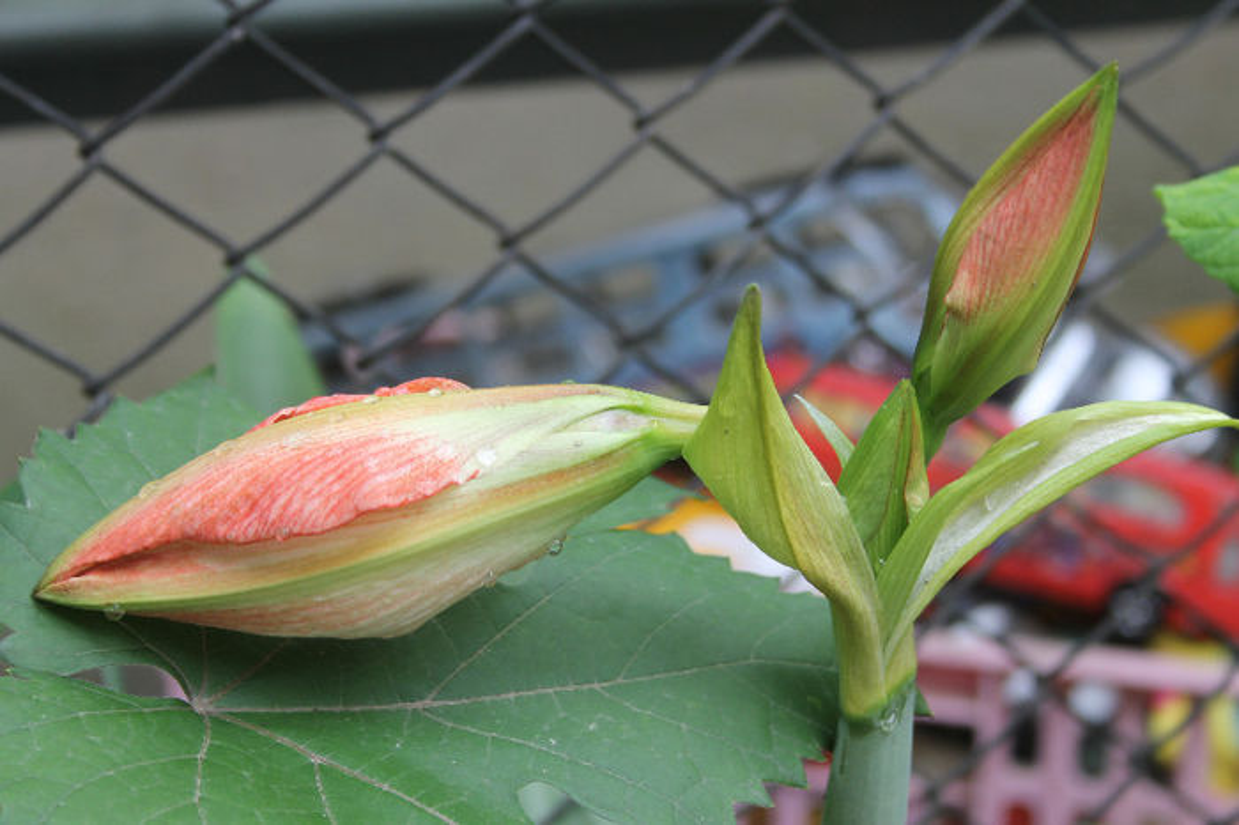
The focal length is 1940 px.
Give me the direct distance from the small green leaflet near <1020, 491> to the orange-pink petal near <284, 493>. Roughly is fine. 10 cm.
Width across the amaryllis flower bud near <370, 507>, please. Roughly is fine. 3 cm.
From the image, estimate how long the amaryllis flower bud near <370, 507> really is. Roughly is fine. 9 cm.
